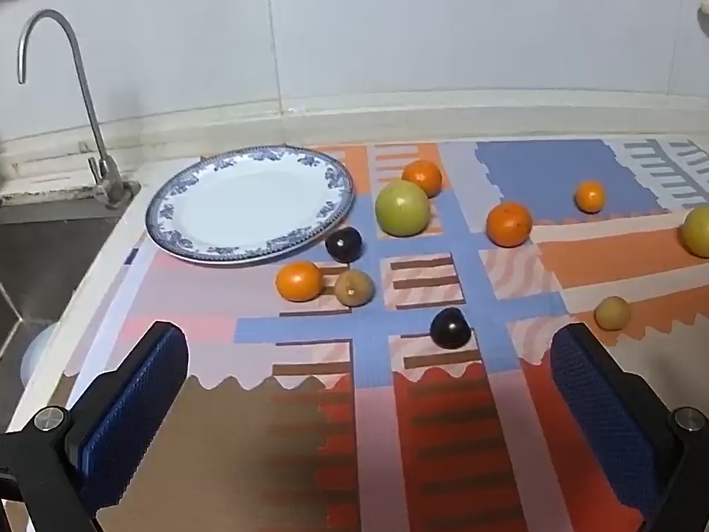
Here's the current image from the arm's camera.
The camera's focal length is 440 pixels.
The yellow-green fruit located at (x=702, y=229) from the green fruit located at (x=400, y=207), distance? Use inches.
Roughly 11.3 inches.

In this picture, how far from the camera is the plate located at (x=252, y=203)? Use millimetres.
Roughly 445 millimetres.

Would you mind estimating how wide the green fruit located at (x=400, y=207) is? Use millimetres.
Roughly 47 millimetres.

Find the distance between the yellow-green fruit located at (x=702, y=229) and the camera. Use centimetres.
Roughly 32.3 centimetres.

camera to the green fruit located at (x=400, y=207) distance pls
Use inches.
Roughly 14.8 inches.

